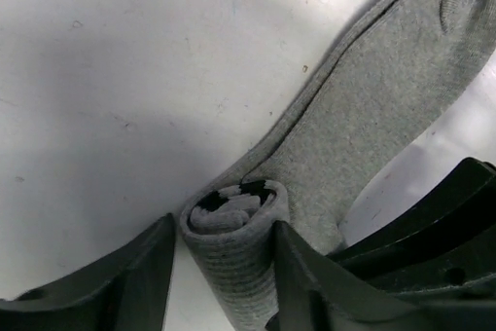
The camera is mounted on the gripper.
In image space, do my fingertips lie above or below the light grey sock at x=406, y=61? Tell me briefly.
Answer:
The fingertips appear below the light grey sock at x=406, y=61 in the image.
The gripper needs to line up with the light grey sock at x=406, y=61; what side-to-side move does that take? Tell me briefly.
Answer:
Roughly 0.087 metres right for the light grey sock at x=406, y=61.
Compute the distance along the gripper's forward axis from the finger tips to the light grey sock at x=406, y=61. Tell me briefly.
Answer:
Estimated 0.084 metres.
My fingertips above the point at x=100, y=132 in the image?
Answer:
No.
